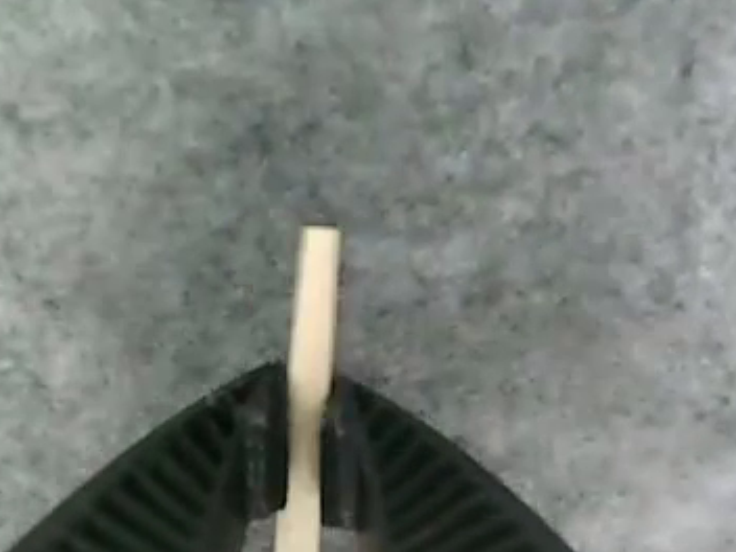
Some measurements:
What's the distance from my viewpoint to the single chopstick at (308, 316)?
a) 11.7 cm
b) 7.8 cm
a) 11.7 cm

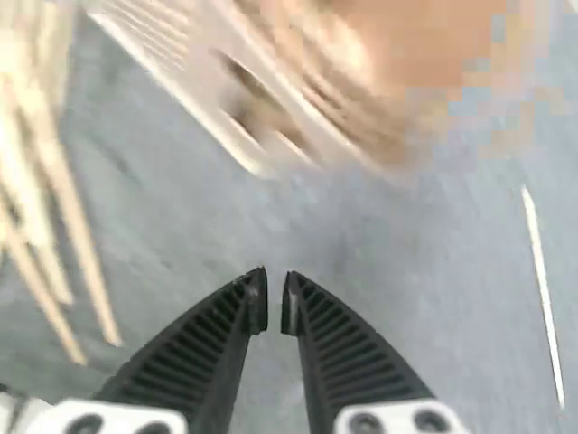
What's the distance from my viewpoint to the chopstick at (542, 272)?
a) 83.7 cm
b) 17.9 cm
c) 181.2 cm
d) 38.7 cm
d) 38.7 cm

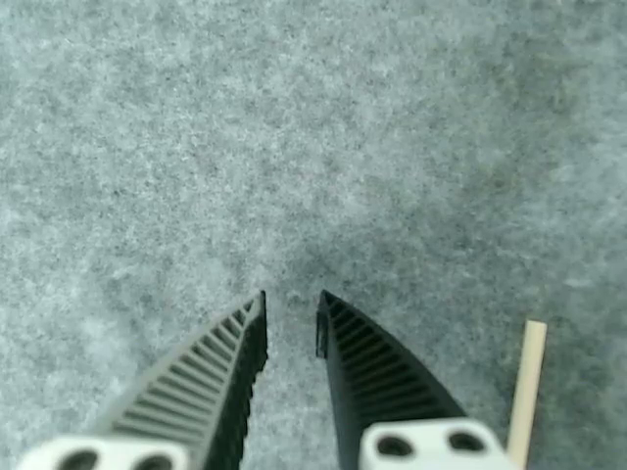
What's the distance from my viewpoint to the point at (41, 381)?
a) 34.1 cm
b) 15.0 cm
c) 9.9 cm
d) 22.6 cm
b) 15.0 cm

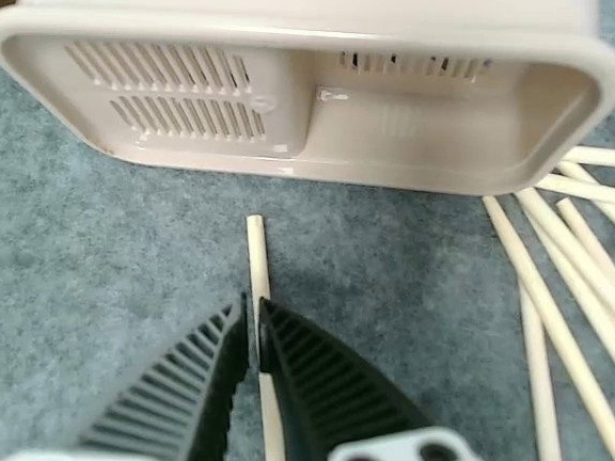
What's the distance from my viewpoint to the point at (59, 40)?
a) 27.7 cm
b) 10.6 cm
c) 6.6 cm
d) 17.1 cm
b) 10.6 cm

